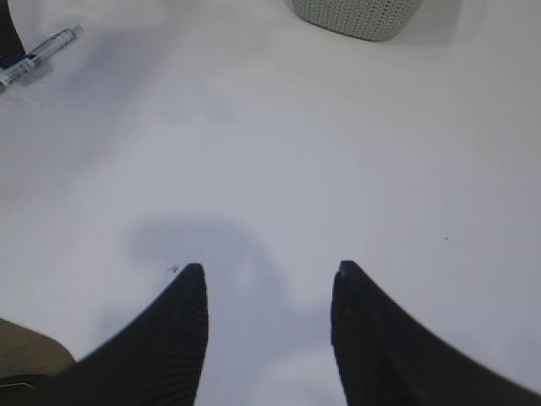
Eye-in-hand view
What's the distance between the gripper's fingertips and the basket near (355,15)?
36.7 centimeters.
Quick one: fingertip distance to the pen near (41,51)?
38.6 centimeters.
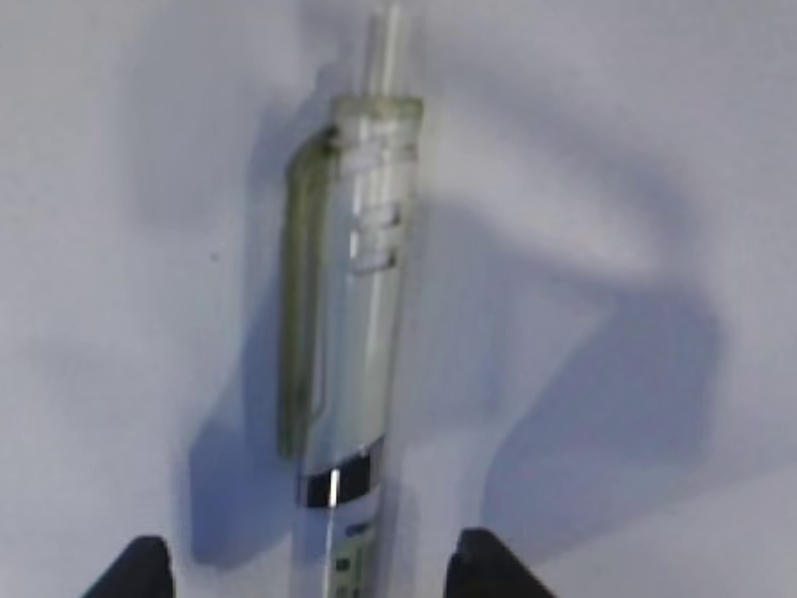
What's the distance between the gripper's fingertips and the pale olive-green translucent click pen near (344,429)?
2.0 centimeters.
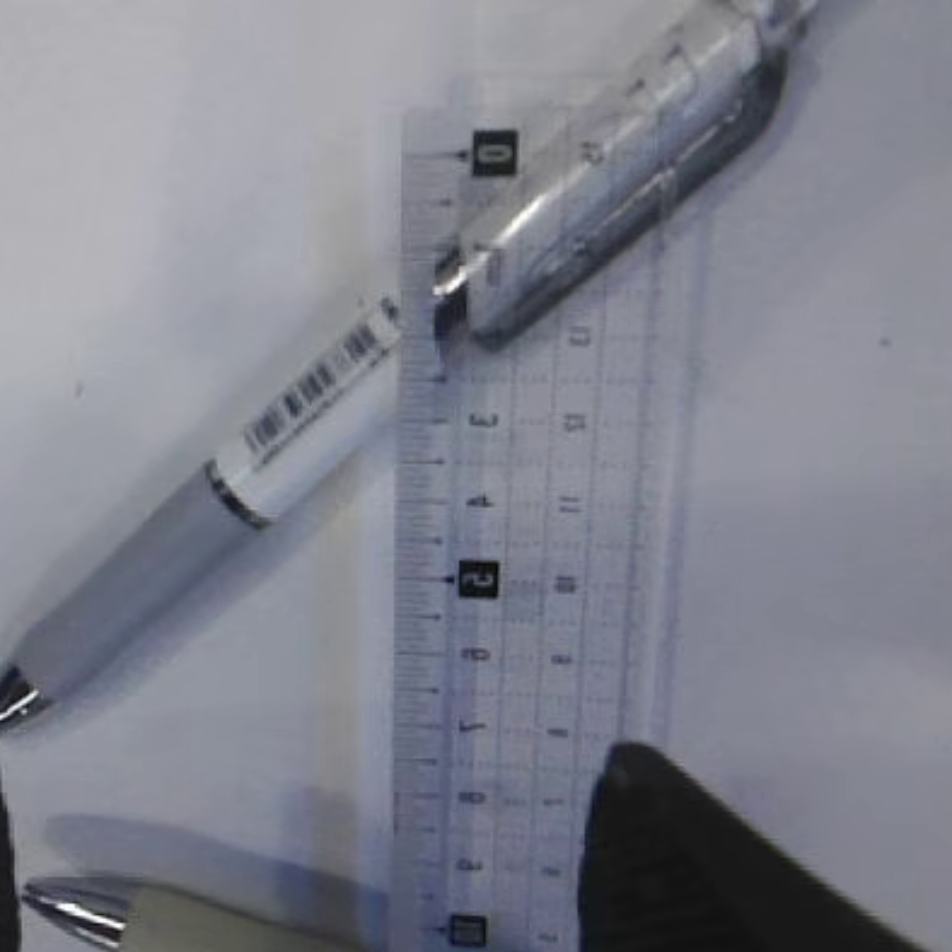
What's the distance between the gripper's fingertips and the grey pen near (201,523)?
4.3 centimeters.
